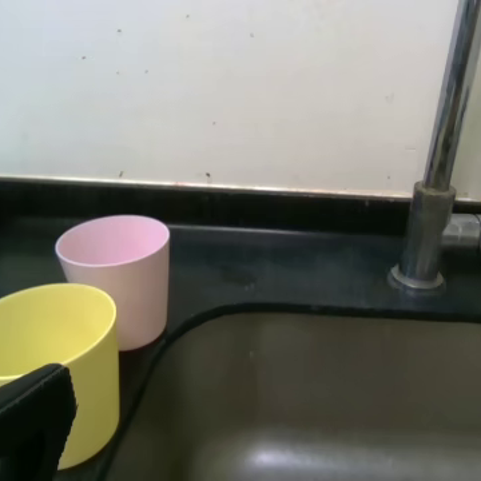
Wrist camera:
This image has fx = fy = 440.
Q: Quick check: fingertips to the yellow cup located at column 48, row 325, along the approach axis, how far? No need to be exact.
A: 11 cm
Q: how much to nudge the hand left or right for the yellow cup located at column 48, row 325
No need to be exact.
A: 15 cm left
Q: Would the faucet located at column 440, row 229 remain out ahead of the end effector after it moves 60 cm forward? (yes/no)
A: No
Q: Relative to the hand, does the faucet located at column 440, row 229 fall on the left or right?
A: Right
